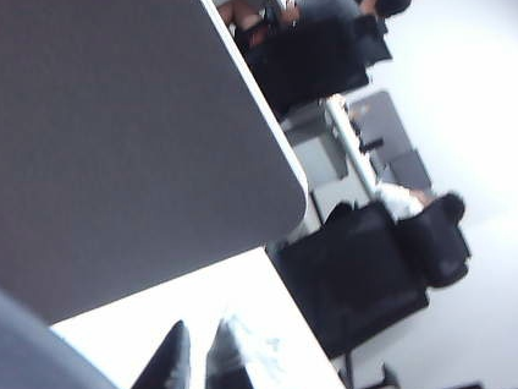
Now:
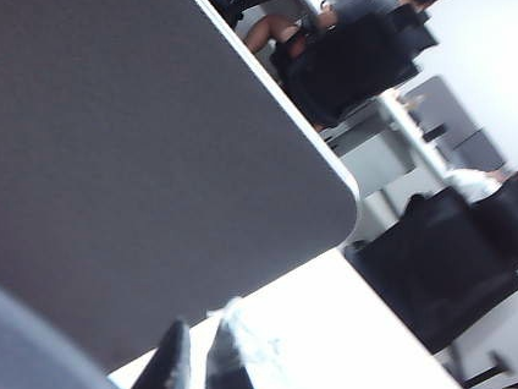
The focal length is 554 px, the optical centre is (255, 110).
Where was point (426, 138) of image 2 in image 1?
[363, 149]
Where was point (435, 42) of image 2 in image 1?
[390, 56]
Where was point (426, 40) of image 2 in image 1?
[383, 53]
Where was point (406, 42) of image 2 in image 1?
[362, 51]
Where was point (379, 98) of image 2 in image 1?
[326, 102]
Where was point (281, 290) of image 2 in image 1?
[200, 276]
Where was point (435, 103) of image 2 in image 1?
[377, 116]
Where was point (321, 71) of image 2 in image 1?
[275, 65]
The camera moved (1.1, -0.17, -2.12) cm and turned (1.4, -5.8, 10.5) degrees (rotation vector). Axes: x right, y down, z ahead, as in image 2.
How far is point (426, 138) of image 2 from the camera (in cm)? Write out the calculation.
Match in image 1: (363, 149)
Lens distortion: small
Corrected for the turn = (363, 149) rotated by (-1.4, 5.8, -10.5) degrees = (429, 138)
Parallax in x = 429 - 426 = 3 px, too small to triangulate
Estimated depth ≈ 402.9 cm
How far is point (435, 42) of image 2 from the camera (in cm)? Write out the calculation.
Match in image 1: (390, 56)
Lens distortion: small
Corrected for the turn = (390, 56) rotated by (-1.4, 5.8, -10.5) degrees = (439, 39)
Parallax in x = 439 - 435 = 4 px, too small to triangulate
Estimated depth ≈ 303.8 cm
